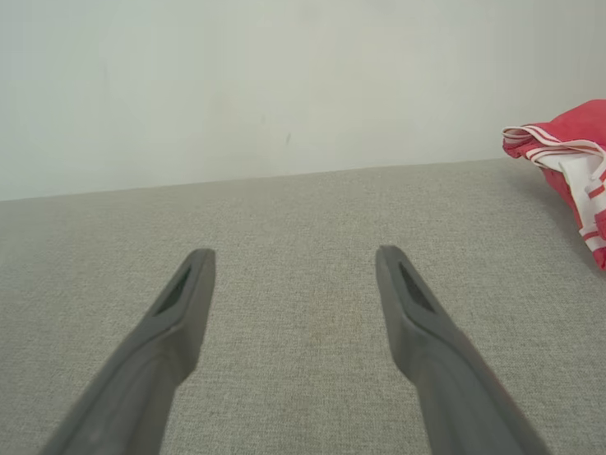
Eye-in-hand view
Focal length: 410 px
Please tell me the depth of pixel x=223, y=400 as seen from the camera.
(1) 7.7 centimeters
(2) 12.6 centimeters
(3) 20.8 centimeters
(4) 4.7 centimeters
3
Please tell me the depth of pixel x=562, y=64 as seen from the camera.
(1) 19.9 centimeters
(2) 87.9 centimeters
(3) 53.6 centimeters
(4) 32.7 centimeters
3
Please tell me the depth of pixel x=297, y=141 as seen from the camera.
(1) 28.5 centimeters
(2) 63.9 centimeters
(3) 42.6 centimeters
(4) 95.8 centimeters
2
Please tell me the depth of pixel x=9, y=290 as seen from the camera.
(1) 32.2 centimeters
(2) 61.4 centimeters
1
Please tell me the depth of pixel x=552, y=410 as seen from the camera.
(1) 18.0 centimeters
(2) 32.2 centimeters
1
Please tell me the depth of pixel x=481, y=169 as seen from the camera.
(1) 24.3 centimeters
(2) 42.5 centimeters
2
